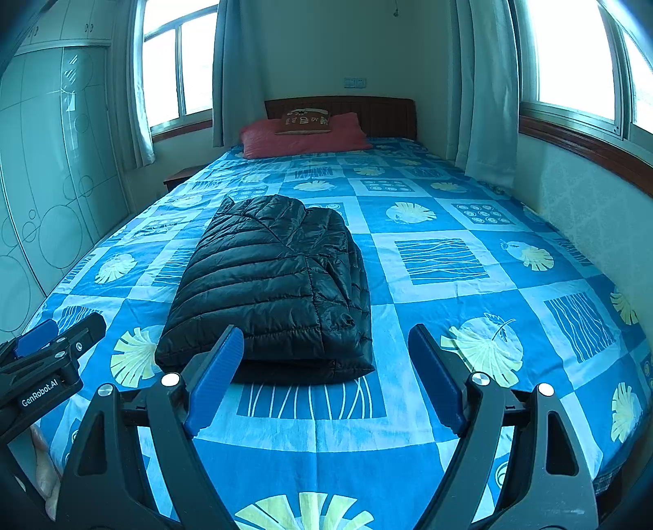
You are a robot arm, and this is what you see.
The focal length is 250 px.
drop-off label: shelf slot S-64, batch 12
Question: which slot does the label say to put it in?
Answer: S-64

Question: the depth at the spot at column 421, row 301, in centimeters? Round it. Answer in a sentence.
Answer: The distance between the lens and the spot at column 421, row 301 is 36cm.

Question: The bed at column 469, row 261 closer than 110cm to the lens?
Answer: yes

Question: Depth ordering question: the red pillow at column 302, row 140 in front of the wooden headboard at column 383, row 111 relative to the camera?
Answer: yes

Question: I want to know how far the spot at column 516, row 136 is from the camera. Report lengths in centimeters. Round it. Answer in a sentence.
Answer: The depth of the spot at column 516, row 136 is 57cm.

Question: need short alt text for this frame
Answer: Robot gripper facing a bed in a bright bedroom

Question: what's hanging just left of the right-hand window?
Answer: a light curtain

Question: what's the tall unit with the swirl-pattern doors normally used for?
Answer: It's used for storing clothes and other household items.

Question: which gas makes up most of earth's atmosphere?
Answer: nitrogen

